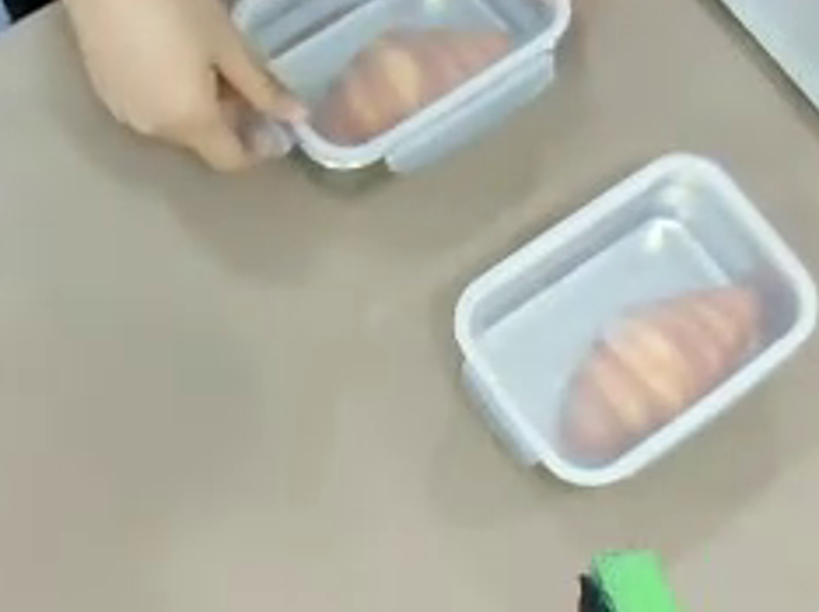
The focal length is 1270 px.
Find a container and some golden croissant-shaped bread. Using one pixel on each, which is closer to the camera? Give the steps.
Container: pixel (673, 229), depth ≈ 74.1 cm
Golden croissant-shaped bread: pixel (684, 347), depth ≈ 67.2 cm
Depths: 67.2 < 74.1
Closer: golden croissant-shaped bread
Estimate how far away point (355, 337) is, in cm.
74.0
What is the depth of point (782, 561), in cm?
66.4
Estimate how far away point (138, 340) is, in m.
0.75
